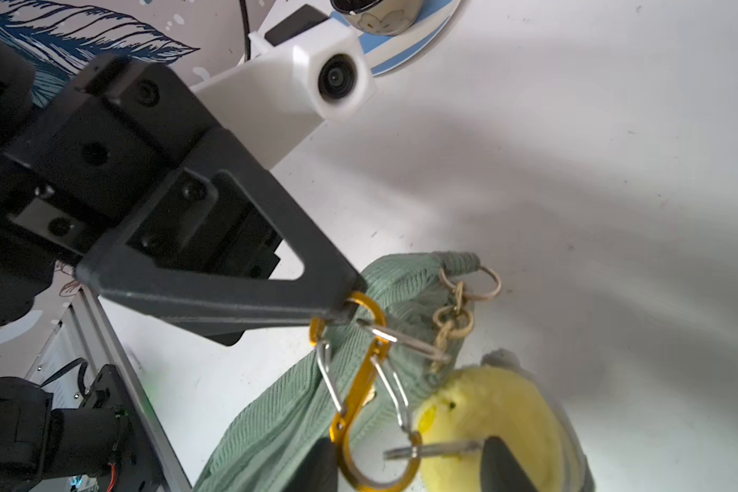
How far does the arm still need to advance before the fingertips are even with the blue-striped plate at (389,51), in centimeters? 38.8cm
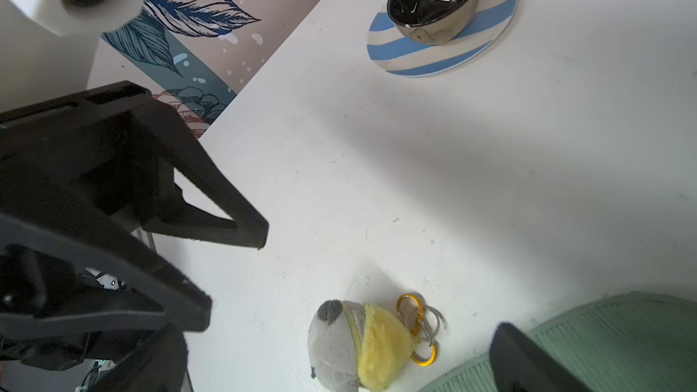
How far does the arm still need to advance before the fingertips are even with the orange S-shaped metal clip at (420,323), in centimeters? 11.9cm
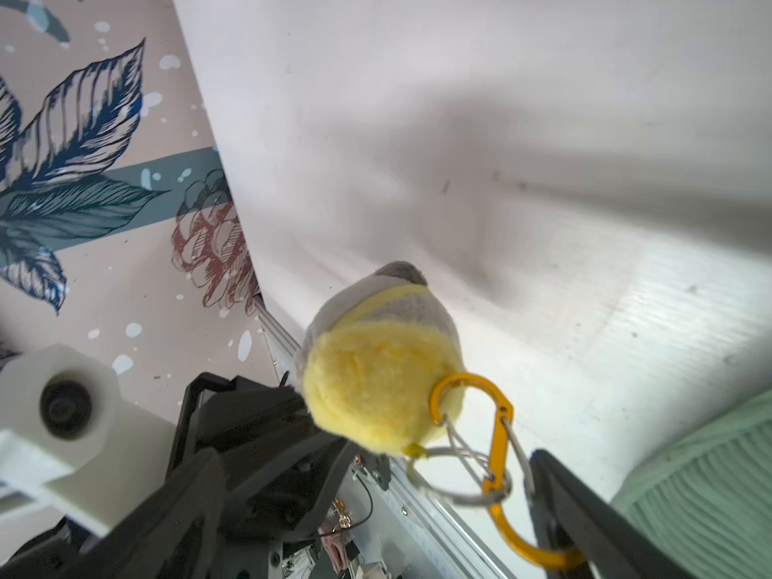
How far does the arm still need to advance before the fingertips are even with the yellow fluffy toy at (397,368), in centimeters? 1.2cm
